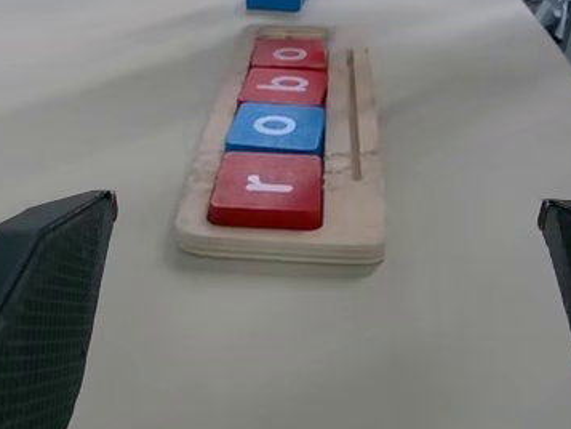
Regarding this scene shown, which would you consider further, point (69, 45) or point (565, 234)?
point (69, 45)

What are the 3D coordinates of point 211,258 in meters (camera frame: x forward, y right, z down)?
(0.171, -0.020, 0.012)

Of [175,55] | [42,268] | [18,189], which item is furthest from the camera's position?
[175,55]

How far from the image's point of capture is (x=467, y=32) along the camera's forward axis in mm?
302

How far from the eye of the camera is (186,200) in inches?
7.14

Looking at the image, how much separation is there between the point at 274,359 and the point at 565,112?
165 mm

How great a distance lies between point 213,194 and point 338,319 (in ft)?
0.16

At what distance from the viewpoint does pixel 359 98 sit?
23.7 cm

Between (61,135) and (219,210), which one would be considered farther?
(61,135)

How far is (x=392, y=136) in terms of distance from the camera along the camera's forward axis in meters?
0.23

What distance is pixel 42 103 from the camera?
0.24m

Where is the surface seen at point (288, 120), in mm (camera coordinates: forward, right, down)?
(209, 1, -31)

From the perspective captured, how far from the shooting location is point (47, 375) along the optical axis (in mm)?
74

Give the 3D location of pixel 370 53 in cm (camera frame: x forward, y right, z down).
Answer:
(28.2, 3.8, -7.3)

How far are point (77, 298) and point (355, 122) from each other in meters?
0.15

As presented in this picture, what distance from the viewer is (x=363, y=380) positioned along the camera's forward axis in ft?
0.45

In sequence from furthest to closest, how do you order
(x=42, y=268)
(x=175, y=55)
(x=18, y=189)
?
(x=175, y=55) > (x=18, y=189) > (x=42, y=268)

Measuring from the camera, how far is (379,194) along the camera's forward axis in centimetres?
18.4

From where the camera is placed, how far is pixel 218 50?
287mm

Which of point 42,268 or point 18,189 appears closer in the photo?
point 42,268

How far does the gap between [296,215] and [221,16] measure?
186 mm

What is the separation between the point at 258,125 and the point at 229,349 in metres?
0.09
